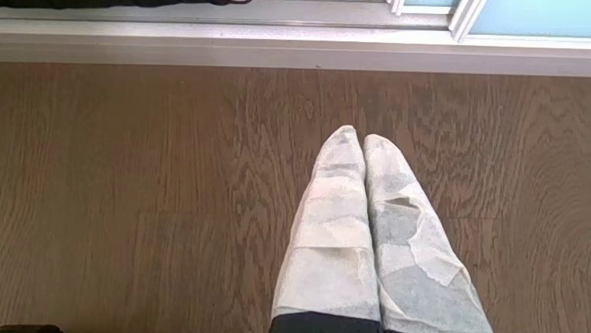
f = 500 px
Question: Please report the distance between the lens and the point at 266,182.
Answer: Approximately 75.1 cm.

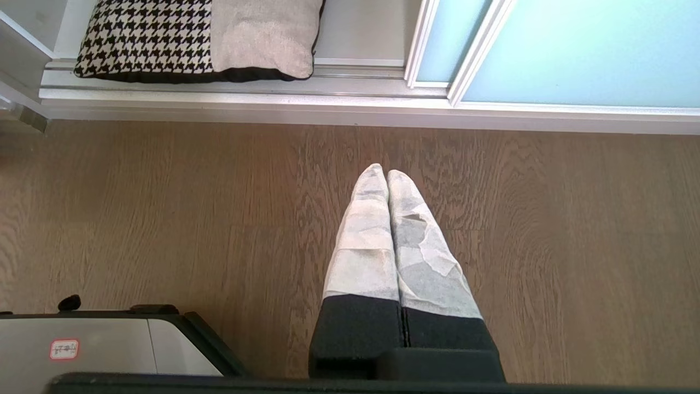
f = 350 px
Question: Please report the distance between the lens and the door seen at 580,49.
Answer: Approximately 55.6 cm.

